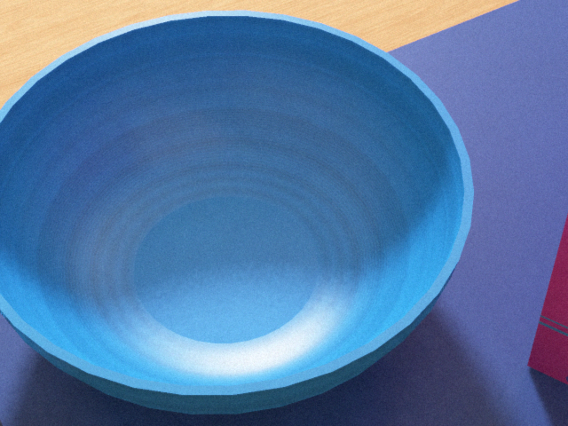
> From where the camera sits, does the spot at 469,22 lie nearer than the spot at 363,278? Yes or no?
No.
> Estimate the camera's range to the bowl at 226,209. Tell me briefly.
Its depth is about 43.8 centimetres.
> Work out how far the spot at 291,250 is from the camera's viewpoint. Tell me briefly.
Estimated at 42.6 centimetres.
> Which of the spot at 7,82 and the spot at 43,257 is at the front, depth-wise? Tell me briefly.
The spot at 43,257, by the look of it.
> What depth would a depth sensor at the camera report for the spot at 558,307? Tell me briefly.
Somewhere near 36.9 centimetres.
